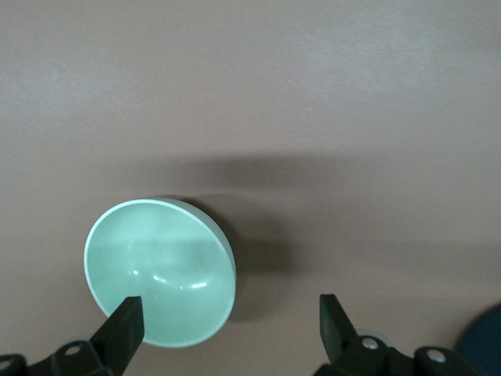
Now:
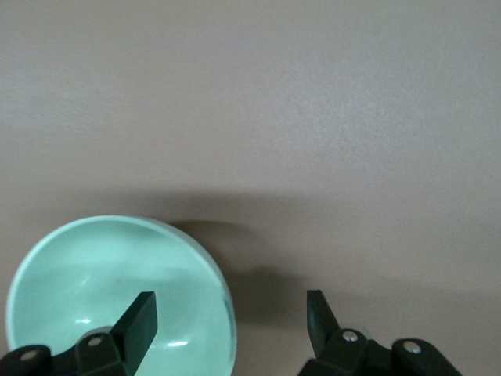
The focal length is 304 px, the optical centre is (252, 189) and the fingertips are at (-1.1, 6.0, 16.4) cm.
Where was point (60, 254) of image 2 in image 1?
[111, 229]
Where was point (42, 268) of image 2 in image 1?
[101, 240]
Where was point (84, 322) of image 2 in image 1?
[134, 273]
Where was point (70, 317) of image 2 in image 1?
[125, 270]
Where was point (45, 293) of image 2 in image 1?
[106, 255]
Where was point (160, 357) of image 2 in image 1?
[187, 294]
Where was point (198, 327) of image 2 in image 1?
[215, 274]
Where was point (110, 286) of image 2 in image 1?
[149, 248]
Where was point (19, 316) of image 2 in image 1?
[93, 271]
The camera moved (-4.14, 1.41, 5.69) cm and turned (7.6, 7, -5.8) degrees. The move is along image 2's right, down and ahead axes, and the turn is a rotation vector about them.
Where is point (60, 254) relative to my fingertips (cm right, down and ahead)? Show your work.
In image 1: (111, 229)
Lens distortion: small
With the camera's turn undone = (111, 229) rotated by (-7.6, -7, 5.8) degrees = (53, 257)
Shift in x = 53 - 60 = -7 px, too small to triangulate
Estimated depth ≈ 19.1 cm
Right of the camera ≈ -12.2 cm
Down from the camera ≈ 4.2 cm
Offset = (right, down, depth) - fingertips = (-12.2, 4.2, 19.1) - (-1.1, 6.0, 16.4) = (-11.1, -1.8, 2.7) cm
Would closing now pinch that exact spot? no
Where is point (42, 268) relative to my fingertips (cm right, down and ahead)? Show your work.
In image 1: (101, 240)
Lens distortion: small
With the camera's turn undone = (101, 240) rotated by (-7.6, -7, 5.8) degrees = (39, 269)
Shift in x = 39 - 42 = -3 px, too small to triangulate
Estimated depth ≈ 18.6 cm
Right of the camera ≈ -13.0 cm
Down from the camera ≈ 4.9 cm
Offset = (right, down, depth) - fingertips = (-13.0, 4.9, 18.6) - (-1.1, 6.0, 16.4) = (-11.9, -1.1, 2.2) cm
Would closing now pinch that exact spot? no
